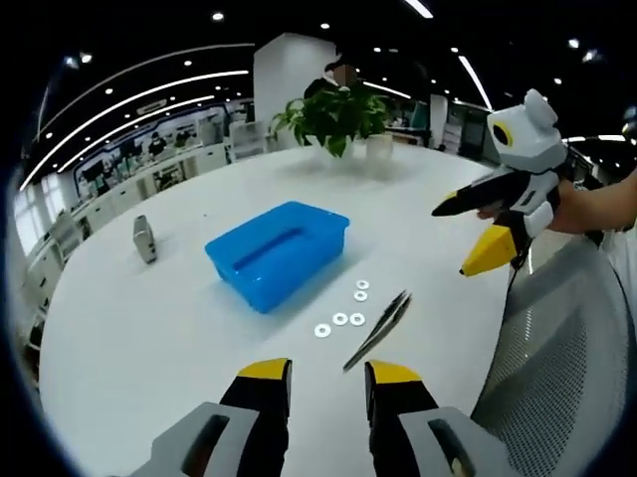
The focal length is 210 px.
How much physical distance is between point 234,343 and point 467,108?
5.805 m

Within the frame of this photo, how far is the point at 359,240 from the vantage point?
1.096 ft

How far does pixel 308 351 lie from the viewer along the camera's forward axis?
0.189m

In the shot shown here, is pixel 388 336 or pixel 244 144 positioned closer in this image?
pixel 388 336

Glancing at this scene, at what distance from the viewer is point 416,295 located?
0.792 ft

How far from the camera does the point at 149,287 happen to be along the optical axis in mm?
248

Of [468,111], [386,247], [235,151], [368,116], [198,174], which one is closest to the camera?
[386,247]

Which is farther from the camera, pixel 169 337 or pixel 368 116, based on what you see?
pixel 368 116

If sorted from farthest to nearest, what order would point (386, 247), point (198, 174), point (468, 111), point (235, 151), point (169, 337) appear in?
point (468, 111)
point (235, 151)
point (198, 174)
point (386, 247)
point (169, 337)

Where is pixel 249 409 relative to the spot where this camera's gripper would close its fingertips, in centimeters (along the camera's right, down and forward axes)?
(-3.3, -0.4, -5.8)

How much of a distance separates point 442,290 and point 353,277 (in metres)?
0.120

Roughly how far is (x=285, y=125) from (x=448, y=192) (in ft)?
1.762

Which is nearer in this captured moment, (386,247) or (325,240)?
(325,240)

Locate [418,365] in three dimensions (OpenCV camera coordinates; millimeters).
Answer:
(85, 103, 171)

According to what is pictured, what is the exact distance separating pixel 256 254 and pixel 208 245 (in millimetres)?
77

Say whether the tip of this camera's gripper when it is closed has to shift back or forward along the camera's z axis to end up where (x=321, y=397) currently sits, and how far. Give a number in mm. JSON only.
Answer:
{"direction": "forward", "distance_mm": 36}

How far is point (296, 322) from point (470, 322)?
0.668 feet

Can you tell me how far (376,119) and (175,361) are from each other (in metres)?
0.734

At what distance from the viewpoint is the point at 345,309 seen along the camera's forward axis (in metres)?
0.229

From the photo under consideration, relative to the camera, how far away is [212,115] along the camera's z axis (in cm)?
319.2

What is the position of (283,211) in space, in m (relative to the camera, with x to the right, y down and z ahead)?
(-0.075, -0.075, 0.327)

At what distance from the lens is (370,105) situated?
51.1 cm

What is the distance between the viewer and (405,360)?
0.580 ft

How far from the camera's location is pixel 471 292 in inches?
9.38

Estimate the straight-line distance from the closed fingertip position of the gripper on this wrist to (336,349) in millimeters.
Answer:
81

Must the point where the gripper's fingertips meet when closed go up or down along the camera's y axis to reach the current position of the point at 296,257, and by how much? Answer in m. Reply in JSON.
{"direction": "up", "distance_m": 0.058}

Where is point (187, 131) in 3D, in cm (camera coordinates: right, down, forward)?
(-296.5, -263.9, 304.9)
